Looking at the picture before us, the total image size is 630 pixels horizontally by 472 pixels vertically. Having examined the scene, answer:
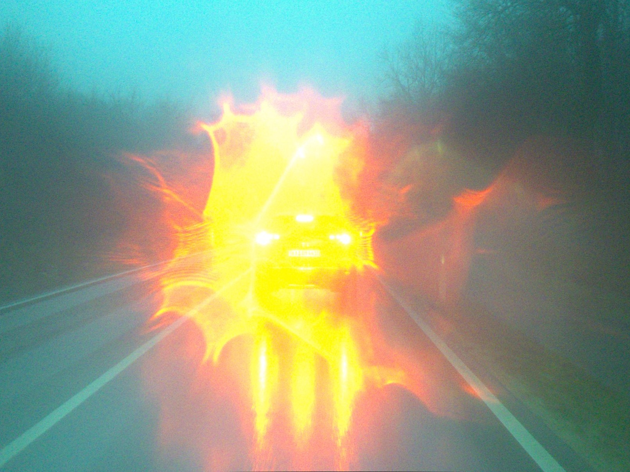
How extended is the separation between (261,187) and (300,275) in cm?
152

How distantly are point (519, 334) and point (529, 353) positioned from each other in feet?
7.47

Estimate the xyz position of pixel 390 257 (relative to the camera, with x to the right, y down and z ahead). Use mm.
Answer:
(1193, 334, 21273)

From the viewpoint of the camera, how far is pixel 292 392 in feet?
69.1

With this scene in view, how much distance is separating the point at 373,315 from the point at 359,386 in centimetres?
114

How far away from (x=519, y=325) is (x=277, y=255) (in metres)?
4.66

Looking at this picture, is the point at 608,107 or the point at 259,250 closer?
the point at 259,250

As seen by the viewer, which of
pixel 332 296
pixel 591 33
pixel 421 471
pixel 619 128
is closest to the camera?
pixel 421 471

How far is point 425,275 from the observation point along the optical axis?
2412 cm

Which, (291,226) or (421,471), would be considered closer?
(421,471)

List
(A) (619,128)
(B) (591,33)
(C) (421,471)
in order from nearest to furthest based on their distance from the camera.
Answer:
1. (C) (421,471)
2. (A) (619,128)
3. (B) (591,33)

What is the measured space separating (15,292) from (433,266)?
7560mm

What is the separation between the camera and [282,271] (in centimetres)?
2132

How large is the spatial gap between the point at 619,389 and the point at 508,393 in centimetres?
131

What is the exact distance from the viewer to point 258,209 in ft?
69.5

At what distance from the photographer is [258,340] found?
2118cm

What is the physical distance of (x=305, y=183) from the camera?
2132cm

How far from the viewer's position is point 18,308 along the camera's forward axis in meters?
24.4

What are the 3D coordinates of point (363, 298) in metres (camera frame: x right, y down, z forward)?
(0.77, 0.98, 21.22)

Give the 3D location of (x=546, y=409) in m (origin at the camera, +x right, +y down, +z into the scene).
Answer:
(1.84, 1.37, 10.71)

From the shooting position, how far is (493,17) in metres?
42.5

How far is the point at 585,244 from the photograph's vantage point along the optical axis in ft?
143

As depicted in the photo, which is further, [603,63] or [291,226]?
[603,63]
